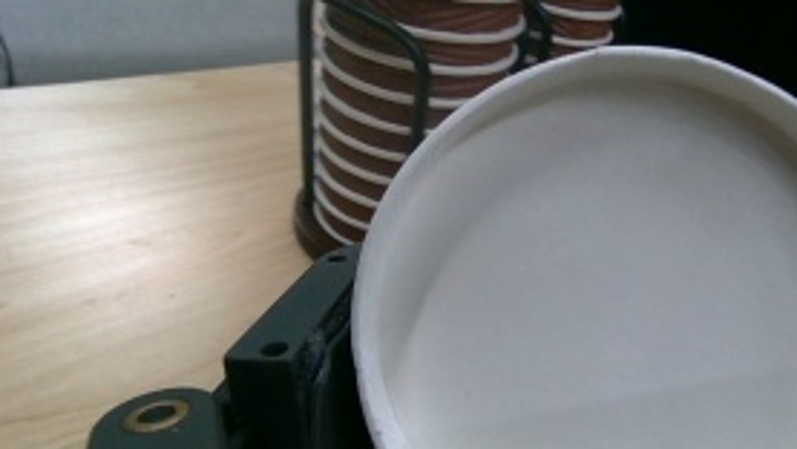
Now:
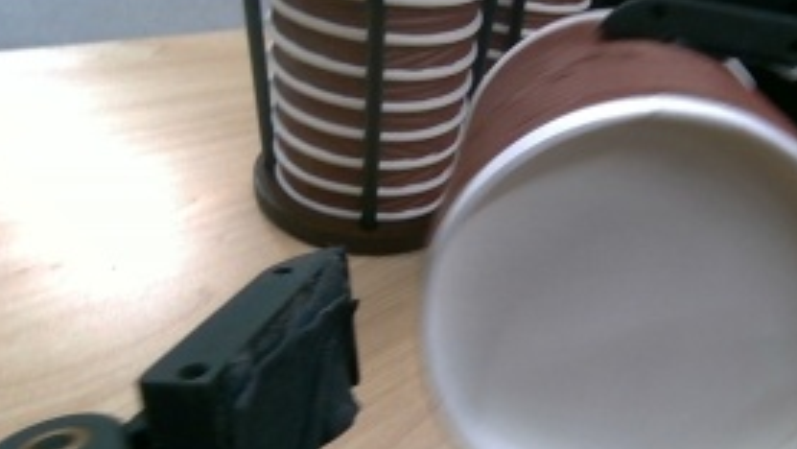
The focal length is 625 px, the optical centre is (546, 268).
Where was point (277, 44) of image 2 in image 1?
[326, 99]
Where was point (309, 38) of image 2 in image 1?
[357, 99]
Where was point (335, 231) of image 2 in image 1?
hidden
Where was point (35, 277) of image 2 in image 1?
[103, 306]
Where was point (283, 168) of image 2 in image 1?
[323, 209]
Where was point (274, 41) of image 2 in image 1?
[323, 96]
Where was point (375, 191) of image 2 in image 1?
hidden
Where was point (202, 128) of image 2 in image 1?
[242, 163]
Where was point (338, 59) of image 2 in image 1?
[384, 118]
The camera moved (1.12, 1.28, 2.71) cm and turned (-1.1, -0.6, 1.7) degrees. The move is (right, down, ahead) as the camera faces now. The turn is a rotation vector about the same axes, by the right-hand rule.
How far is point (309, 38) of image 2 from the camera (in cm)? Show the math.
Same point in image 1: (357, 99)
Lens distortion: small
Without the rotation = (357, 99) rotated by (1.1, 0.6, -1.7) degrees = (358, 92)
Disparity in y = 92 - 38 = 54 px
Pixels from centre = 92 - 268 = -176 px
Depth = (focal length * move down - pixels from centre * move ahead) / disparity = (625 * 1.28 - (-176) * 2.71) / 54 = (800 - (-476.96)) / 54 = 1276.96 / 54 = 23.6 cm
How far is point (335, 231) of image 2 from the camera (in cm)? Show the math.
Same point in image 1: hidden, so can't triangulate
Depth ≈ 27.8 cm
